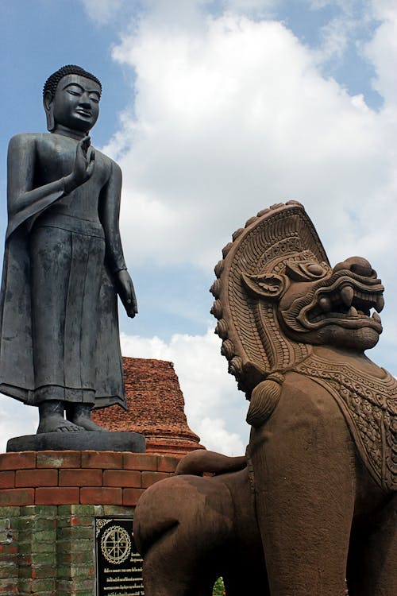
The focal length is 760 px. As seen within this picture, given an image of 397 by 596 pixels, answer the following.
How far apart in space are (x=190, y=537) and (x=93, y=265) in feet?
11.1

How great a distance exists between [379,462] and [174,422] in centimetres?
1688

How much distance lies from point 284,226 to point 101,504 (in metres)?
2.58

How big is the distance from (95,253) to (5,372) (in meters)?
1.16

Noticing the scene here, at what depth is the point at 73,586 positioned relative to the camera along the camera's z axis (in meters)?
4.86

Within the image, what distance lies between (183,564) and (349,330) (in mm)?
1143

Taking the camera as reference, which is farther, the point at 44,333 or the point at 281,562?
the point at 44,333

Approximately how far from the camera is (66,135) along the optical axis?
6.26m

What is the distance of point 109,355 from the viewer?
6219 millimetres

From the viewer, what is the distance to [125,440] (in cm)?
548

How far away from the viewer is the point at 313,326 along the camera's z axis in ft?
10.2

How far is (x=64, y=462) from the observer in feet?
16.8

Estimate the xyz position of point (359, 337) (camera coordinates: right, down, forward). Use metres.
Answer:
(0.65, 0.16, 3.09)

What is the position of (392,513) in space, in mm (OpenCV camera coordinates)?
(744, 826, 2932)

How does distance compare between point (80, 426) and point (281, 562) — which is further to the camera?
point (80, 426)

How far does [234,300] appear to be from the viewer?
3240mm

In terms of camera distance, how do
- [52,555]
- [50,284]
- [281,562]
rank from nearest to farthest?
1. [281,562]
2. [52,555]
3. [50,284]

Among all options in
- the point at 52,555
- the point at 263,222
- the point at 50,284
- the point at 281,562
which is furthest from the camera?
the point at 50,284

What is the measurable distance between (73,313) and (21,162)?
48.5 inches

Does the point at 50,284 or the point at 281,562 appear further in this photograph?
the point at 50,284

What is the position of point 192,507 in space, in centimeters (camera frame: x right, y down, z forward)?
(-2, 83, 303)

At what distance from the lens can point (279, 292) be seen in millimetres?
3217

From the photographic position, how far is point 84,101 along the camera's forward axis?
6.24 metres
